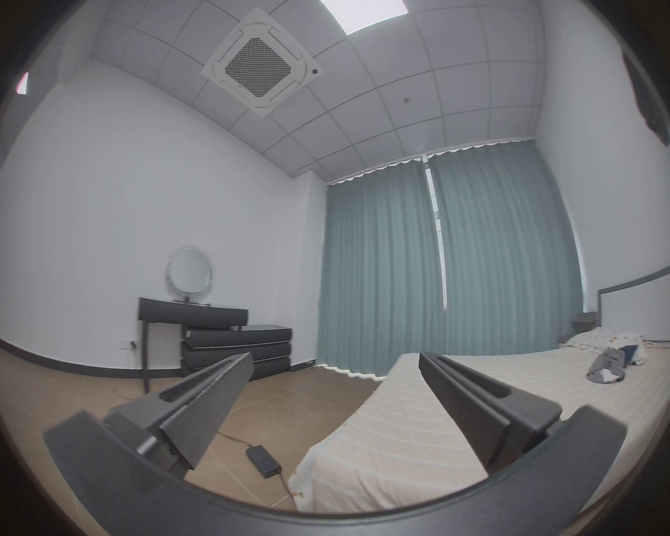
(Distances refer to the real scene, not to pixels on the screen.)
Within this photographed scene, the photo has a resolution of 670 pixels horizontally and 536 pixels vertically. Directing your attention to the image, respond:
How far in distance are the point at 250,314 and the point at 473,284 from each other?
2545 millimetres

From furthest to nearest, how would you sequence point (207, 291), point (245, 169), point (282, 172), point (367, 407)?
point (282, 172), point (245, 169), point (207, 291), point (367, 407)

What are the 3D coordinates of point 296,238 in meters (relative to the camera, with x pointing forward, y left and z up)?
(2.453, 0.512, 0.411)

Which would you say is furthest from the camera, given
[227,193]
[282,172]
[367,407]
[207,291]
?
[282,172]

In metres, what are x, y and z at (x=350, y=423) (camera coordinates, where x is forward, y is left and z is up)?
(0.484, -0.055, -0.514)

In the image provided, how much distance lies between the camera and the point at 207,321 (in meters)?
1.348

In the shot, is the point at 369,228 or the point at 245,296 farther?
the point at 369,228

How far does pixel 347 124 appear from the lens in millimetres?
1792

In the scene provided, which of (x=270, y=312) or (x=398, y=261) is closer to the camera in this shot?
(x=398, y=261)

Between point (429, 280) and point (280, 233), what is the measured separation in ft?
6.766

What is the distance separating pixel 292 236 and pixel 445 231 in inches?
77.37

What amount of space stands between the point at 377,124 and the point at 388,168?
0.753 m

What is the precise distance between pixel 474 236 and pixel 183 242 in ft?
9.890

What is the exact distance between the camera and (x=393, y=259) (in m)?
2.118

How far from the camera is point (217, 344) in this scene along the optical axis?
1374mm

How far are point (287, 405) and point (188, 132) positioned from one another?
2.953 m

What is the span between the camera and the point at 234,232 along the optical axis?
1.966 m

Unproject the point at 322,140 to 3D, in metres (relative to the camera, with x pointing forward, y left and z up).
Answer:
(2.046, 0.147, 1.655)

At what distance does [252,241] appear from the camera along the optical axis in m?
2.179

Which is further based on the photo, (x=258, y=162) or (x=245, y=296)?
(x=258, y=162)

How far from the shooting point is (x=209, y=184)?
1.696 m

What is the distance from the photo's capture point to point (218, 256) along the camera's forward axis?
179.2 centimetres

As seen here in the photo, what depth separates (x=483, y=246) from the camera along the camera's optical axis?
5.163ft
